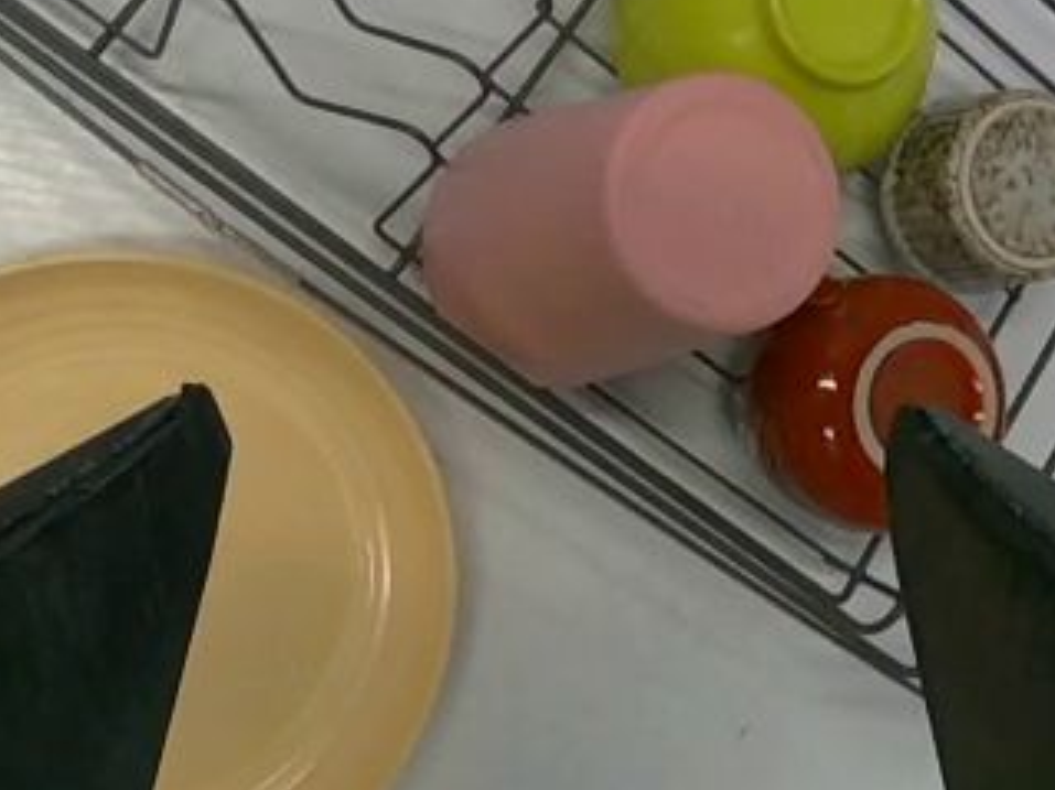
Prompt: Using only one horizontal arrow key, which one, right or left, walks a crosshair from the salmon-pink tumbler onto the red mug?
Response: right

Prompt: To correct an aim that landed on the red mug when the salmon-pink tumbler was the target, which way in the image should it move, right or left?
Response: left

